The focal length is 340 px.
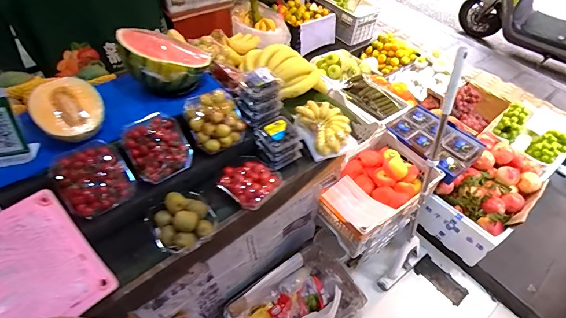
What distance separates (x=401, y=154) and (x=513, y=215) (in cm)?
55.5

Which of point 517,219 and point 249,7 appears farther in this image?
point 249,7

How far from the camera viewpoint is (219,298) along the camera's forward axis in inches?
54.63

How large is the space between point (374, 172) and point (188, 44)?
3.238 ft

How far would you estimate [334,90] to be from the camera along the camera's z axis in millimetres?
1825

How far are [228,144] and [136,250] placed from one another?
1.129 ft

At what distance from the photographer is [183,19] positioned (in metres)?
2.264

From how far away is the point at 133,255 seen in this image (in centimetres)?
78.0

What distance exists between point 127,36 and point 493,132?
194.8 centimetres

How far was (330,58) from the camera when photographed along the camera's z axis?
7.081 feet

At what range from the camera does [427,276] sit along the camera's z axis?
1.760 metres

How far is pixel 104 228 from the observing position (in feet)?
2.579

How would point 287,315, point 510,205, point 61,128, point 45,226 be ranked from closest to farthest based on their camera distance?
point 45,226
point 61,128
point 287,315
point 510,205

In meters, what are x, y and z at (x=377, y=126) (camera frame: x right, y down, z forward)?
(0.474, -0.165, 1.705)

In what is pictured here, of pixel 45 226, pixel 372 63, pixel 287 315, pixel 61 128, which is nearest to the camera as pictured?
pixel 45 226

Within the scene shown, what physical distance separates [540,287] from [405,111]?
1.081 meters

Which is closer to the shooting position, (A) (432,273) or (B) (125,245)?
(B) (125,245)

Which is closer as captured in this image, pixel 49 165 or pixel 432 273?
pixel 49 165

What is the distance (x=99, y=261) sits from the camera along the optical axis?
2.202 feet

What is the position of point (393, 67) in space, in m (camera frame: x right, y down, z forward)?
(0.782, -0.643, 2.388)

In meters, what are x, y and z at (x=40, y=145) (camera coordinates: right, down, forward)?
(-0.582, -0.033, 0.811)

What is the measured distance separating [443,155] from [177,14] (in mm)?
1809

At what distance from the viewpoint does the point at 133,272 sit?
0.772 m
